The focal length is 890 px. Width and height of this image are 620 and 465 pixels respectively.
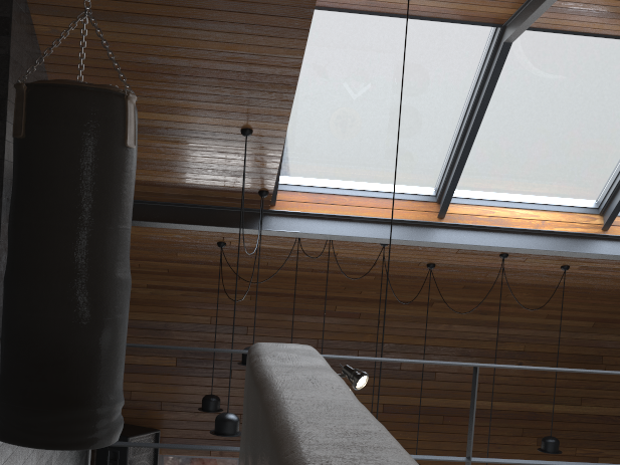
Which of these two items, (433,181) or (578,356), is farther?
(578,356)

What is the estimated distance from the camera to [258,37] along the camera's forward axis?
459cm

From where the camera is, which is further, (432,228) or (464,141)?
(432,228)

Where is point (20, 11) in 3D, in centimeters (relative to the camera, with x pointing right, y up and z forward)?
(-135, 103, 422)

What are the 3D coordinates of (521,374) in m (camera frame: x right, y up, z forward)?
(2.17, -1.46, 9.14)

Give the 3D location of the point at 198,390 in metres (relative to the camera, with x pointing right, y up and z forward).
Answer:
(-1.11, -1.57, 8.77)

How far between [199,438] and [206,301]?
139cm

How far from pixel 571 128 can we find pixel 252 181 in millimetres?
2306

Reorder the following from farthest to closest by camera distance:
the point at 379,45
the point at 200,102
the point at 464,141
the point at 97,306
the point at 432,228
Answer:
the point at 432,228 → the point at 464,141 → the point at 379,45 → the point at 200,102 → the point at 97,306

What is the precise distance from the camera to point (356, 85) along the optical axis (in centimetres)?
610

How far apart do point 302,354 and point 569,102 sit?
13.6 ft

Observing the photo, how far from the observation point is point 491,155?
6.62m

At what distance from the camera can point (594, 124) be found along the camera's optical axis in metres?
6.41

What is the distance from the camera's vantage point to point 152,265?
7.87 metres

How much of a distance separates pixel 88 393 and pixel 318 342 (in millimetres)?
5933

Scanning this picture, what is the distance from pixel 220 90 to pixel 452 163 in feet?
7.03

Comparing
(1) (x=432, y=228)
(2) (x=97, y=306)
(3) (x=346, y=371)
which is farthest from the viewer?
(1) (x=432, y=228)

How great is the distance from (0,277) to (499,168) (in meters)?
3.95

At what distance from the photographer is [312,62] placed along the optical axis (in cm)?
594

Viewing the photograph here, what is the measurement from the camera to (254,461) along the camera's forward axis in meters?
2.18

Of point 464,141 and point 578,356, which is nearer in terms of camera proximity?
point 464,141

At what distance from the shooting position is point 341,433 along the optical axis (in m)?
1.67

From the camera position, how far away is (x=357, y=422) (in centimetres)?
179
